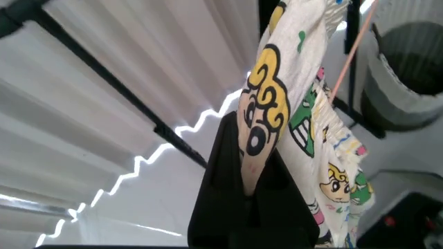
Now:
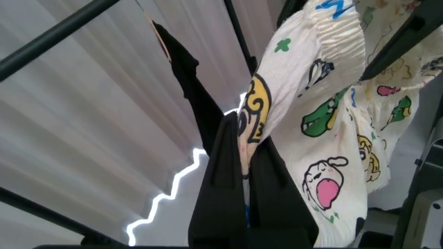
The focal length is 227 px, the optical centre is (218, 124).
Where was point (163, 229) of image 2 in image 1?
[208, 140]
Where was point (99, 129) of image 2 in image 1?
[167, 34]
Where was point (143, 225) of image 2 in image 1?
[191, 133]
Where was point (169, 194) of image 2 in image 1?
[218, 111]
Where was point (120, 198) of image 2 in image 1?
[176, 105]
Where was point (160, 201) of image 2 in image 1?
[209, 116]
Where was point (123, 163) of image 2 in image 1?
[183, 73]
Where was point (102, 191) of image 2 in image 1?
[161, 95]
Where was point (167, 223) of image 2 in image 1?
[213, 137]
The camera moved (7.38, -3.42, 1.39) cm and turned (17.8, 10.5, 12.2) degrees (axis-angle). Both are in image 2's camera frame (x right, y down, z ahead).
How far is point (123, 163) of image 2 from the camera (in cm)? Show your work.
Match in image 1: (183, 73)
Lens distortion: small
With the camera's turn undone = (183, 73) rotated by (-17.8, -10.5, -12.2) degrees = (137, 157)
Shift in x = 137 − 123 = 14 px
Pixels from centre = 137 − 218 = -81 px
Depth = (focal length × move right − pixels from centre × move ahead) / shift = (227 × 7.38 − (-81) × 1.39) / 14 = (1675.26 − (-112.59)) / 14 = 1787.85 / 14 = 127.7 cm
